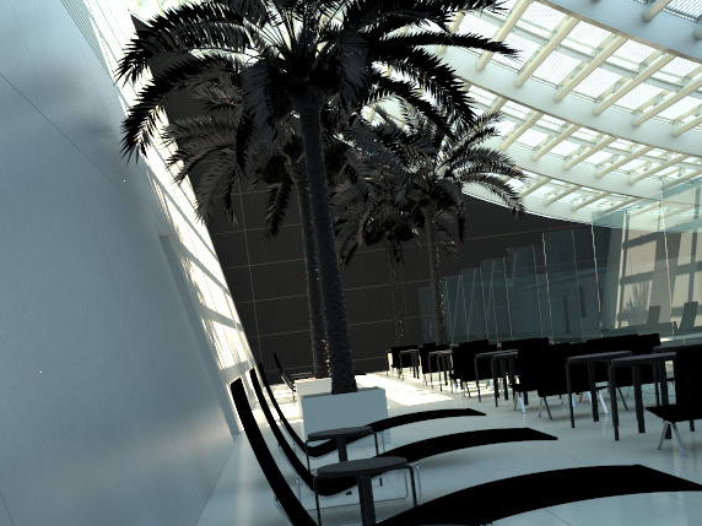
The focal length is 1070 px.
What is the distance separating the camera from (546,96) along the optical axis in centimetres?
2581

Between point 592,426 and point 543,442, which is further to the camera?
point 592,426

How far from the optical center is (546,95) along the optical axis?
25.8 metres

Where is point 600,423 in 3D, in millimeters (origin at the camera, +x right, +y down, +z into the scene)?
(2798, 1794, 11952)

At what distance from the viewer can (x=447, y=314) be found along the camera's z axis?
2980 centimetres

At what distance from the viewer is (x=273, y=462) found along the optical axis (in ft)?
17.5

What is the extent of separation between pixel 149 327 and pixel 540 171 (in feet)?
76.8

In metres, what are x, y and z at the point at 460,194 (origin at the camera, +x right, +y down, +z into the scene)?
(2.47, -1.49, 24.96)

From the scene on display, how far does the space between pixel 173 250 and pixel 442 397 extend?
583 centimetres

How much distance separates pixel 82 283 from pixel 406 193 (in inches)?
704

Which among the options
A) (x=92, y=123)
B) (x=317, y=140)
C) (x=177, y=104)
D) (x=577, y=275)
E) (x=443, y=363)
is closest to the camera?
(x=92, y=123)

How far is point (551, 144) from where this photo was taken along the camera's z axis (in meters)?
29.7

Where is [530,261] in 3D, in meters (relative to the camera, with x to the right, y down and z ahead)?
(3.51, 0.01, 21.40)

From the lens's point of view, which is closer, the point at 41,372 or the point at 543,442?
the point at 41,372

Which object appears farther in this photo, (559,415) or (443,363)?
(443,363)

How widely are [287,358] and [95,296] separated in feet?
99.5

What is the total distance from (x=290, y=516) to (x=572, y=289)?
14552 millimetres

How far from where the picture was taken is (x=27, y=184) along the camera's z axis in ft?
21.3

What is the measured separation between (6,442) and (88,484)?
1.13 m

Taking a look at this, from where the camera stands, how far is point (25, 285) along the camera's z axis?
5.35 meters

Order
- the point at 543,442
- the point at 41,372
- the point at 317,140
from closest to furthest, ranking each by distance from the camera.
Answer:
the point at 41,372 < the point at 543,442 < the point at 317,140

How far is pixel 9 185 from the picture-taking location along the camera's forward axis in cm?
593

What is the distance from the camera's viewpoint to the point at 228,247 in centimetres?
3776
